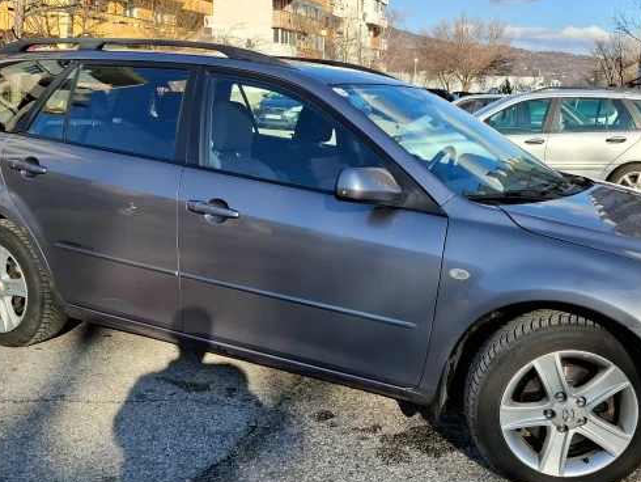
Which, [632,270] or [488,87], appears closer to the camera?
[632,270]

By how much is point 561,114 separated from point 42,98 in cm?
705

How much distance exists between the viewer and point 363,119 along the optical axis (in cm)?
331

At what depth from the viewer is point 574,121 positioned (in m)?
9.37

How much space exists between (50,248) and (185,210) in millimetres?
964

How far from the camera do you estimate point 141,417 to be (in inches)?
139

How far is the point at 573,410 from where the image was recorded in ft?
9.15

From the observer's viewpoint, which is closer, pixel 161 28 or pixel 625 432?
pixel 625 432

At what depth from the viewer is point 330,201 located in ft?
10.5

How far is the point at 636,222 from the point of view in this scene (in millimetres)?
3130

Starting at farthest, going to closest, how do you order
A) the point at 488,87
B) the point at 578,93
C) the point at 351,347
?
1. the point at 488,87
2. the point at 578,93
3. the point at 351,347

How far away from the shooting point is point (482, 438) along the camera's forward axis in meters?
2.92

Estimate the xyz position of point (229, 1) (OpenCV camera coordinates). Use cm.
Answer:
(-790, -2090, 6577)

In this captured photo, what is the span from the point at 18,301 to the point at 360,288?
2.28m

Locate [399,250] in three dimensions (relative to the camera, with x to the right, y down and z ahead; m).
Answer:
(0.33, 0.04, 3.01)

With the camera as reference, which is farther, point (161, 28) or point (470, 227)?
point (161, 28)

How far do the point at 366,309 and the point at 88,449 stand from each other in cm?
137

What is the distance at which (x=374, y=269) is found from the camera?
306cm

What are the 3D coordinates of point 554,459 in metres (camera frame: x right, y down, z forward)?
(0.94, 0.88, 2.83)

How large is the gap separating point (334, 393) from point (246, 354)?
60 centimetres

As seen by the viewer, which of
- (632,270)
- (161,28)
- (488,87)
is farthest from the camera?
(488,87)

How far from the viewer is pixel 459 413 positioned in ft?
11.9

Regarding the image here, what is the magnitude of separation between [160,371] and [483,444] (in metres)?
1.94
